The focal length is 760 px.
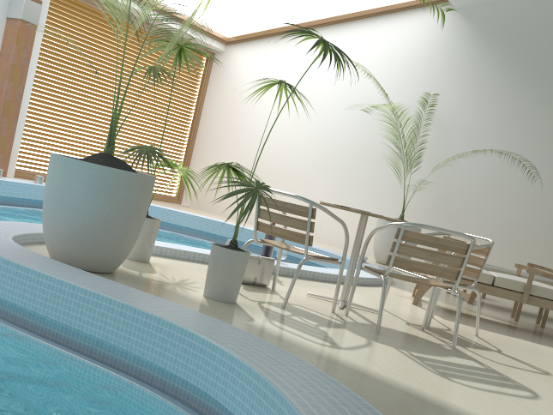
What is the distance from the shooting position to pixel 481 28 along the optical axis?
39.8ft

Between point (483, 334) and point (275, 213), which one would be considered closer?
point (275, 213)

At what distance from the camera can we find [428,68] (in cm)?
1250

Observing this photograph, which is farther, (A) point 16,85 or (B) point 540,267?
(A) point 16,85

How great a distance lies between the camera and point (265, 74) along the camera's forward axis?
1409 centimetres

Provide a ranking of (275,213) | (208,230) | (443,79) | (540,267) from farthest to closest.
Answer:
(443,79) > (208,230) > (540,267) > (275,213)

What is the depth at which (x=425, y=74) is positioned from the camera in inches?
493

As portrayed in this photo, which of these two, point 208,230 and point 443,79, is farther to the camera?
point 443,79

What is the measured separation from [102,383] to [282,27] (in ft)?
37.3

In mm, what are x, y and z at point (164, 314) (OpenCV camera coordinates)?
(-505, 480, 3376)

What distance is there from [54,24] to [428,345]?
352 inches

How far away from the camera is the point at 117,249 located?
450 centimetres

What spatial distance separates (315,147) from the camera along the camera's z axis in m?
13.4

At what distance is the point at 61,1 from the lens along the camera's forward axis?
11.7 metres

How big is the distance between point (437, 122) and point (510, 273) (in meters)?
4.48

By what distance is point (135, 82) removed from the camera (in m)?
13.4

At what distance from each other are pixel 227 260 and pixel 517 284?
332 cm

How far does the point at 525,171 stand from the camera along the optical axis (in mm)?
11551

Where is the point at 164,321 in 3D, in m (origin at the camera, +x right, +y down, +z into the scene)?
(-0.49, 0.50, 3.29)

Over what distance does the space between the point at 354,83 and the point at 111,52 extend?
415 centimetres

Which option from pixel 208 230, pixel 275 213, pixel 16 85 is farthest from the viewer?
pixel 208 230

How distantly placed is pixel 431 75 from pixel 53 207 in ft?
30.0

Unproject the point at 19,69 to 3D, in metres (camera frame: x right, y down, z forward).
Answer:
(-3.55, -1.91, 10.38)
